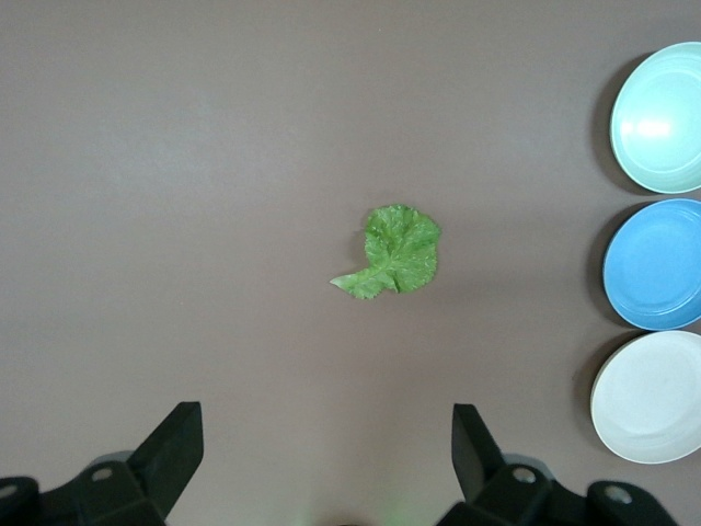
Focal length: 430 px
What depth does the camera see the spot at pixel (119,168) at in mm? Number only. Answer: 582
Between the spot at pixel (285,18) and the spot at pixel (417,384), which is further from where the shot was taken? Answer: spot at pixel (417,384)
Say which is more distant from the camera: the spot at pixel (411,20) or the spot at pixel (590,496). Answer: spot at pixel (411,20)
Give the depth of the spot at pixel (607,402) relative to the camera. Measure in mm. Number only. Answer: 674
